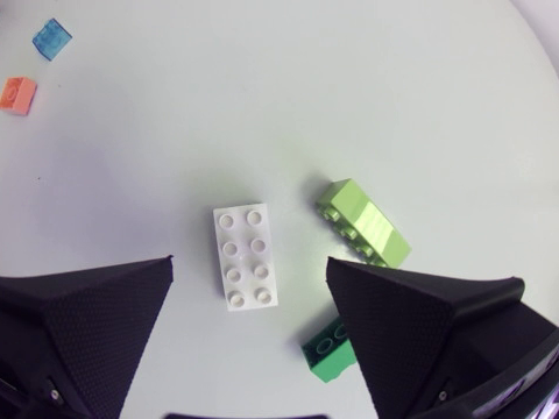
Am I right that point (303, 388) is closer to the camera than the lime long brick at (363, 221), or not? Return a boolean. False
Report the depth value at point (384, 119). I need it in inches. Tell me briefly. From where the picture was taken, point (384, 119) is about 7.2 inches away.
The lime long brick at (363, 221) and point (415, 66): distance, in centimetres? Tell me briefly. distance from the lime long brick at (363, 221) to point (415, 66) is roughly 15.5 centimetres
